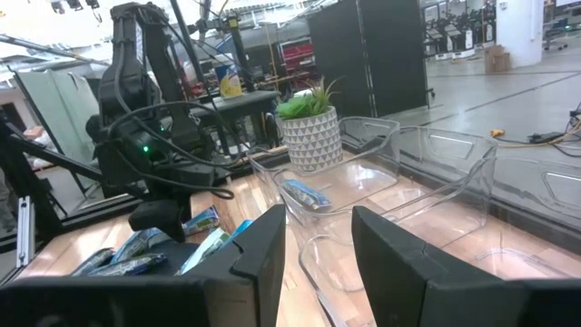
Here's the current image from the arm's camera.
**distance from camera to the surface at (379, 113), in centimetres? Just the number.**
453

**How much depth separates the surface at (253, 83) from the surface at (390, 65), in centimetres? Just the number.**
258

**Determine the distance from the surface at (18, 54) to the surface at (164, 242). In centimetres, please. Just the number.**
465

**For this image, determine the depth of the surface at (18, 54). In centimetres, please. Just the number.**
361

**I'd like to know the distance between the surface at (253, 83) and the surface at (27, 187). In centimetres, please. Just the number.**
115

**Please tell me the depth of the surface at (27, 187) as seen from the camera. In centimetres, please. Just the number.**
61

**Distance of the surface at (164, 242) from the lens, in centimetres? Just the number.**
51

